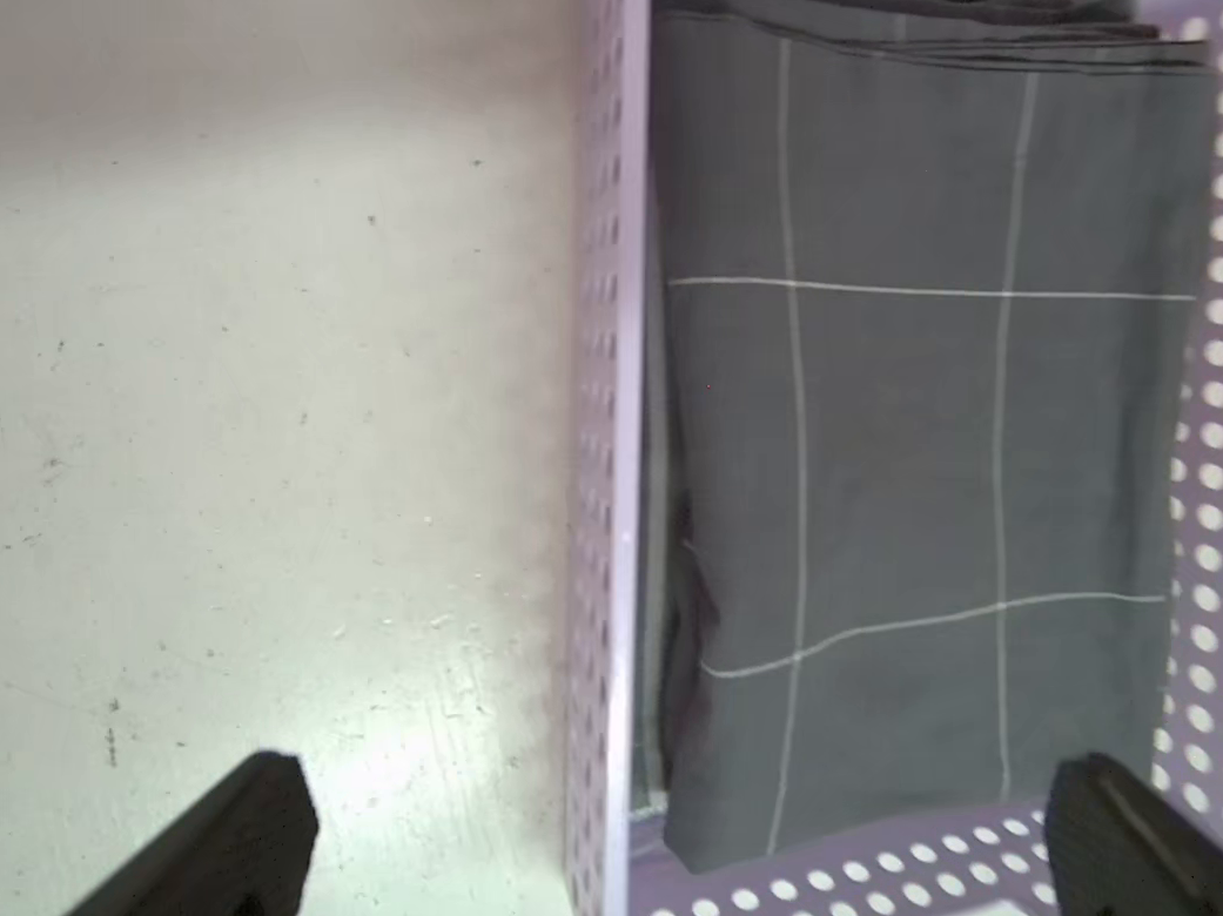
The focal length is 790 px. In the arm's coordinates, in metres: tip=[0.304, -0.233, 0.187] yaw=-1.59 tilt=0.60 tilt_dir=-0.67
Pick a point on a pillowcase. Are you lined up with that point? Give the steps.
Pillowcase: at (927, 418)
Where the gripper would land if lowered vertically: (473, 527)
Offset right in the image ≈ 0.133 m
Offset up in the image ≈ 0.031 m
Image right, in the arm's axes = (cos(yaw), sin(yaw)) = (cos(-1.59), sin(-1.59)) = (-0.019, -1.000)
Image up, in the arm's axes = (-sin(yaw), cos(yaw)) = (1.000, -0.019)
Move = offset right * image right + offset up * image up = 0.133 * (-0.019, -1.000) + 0.031 * (1.000, -0.019) = (0.028, -0.134) m
New position = tip + move = (0.304, -0.233) + (0.028, -0.134) = (0.332, -0.367) m
Distance to move = sqrt(0.028^2 + (-0.134)^2) = 0.137 m
Lined up (within 0.02 m)? 0.137 >= 0.02, so no
